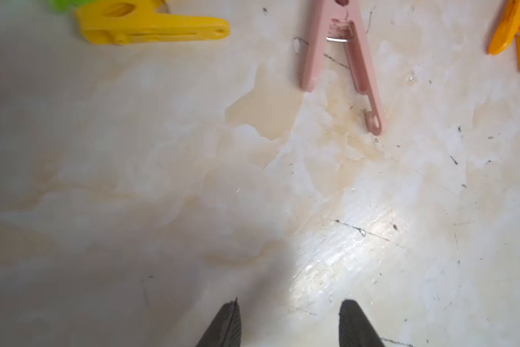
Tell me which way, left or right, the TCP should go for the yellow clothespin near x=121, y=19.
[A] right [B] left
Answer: [B] left
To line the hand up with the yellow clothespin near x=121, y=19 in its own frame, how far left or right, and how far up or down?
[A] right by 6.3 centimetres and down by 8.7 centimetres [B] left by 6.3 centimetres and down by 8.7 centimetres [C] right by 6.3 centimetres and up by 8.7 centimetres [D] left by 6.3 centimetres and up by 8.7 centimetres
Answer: [D] left by 6.3 centimetres and up by 8.7 centimetres
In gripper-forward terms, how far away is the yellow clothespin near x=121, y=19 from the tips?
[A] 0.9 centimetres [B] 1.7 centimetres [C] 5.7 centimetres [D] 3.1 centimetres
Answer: [C] 5.7 centimetres
